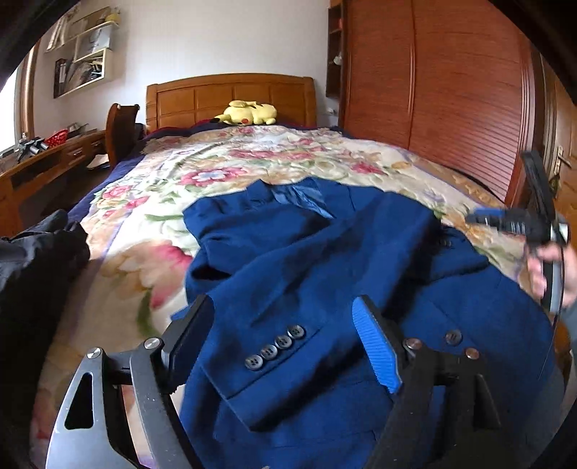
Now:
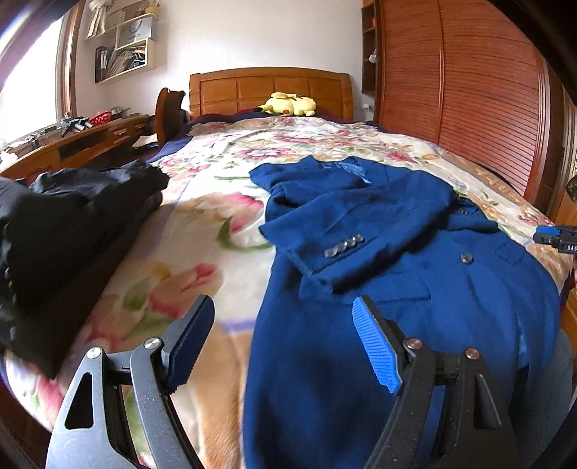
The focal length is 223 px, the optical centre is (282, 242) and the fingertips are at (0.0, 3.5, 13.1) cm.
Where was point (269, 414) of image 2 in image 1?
out of view
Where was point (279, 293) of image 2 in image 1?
[192, 428]
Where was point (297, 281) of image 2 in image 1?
[213, 411]
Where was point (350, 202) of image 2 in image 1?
[295, 265]
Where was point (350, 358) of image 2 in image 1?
out of view
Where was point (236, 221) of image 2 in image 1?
[158, 293]
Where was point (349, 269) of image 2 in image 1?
[279, 390]
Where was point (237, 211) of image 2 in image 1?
[161, 275]
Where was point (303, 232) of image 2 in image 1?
[221, 327]
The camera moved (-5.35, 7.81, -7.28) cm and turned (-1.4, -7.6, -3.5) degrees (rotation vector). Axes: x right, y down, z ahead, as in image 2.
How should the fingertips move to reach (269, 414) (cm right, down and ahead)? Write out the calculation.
Same point in image 1: out of view, so can't triangulate
Depth by eye ≈ 10.5 cm
Right of the camera ≈ -0.8 cm
Down from the camera ≈ 10.3 cm
From the fingertips = (right, down, depth) - fingertips = (-0.8, 10.3, 10.5) - (0.0, 3.5, 13.1) = (-0.8, 6.8, -2.6) cm
Is that point where the fingertips would close? no
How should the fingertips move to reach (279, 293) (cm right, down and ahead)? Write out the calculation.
Same point in image 1: (192, 428)
Lens distortion: too large to triangulate
Depth by eye ≈ 18.6 cm
Right of the camera = (x - centre x) · depth / focal length = (279 - 282) · 18.6 / 223 = -0.3 cm
Down from the camera = (y - centre y) · depth / focal length = (293 - 242) · 18.6 / 223 = 4.3 cm
From the fingertips = (right, down, depth) - fingertips = (-0.3, 4.3, 18.6) - (0.0, 3.5, 13.1) = (-0.3, 0.8, 5.5) cm
Is that point where the fingertips would close? no
